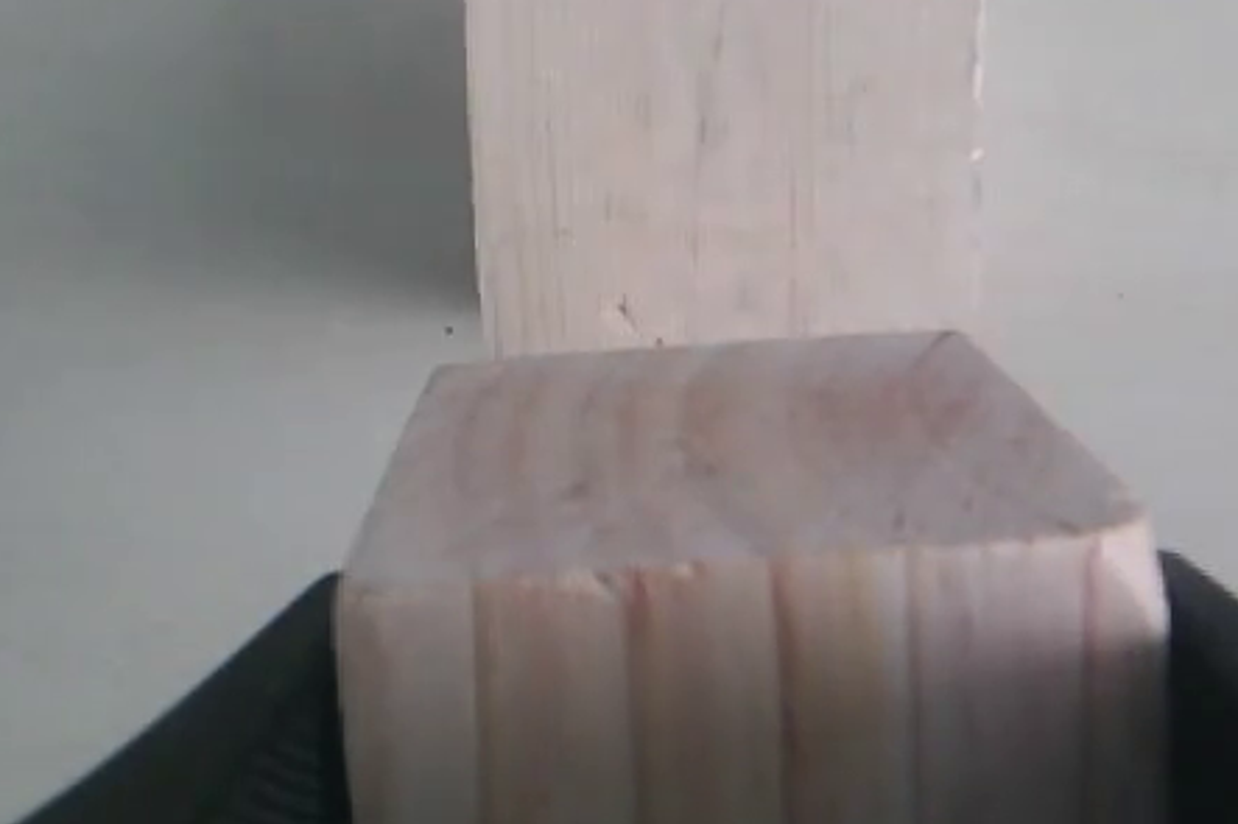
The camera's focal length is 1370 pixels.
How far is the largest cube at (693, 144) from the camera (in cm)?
21.2
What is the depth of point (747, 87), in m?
0.210
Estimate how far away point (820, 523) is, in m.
0.100
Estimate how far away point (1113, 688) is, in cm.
9.8
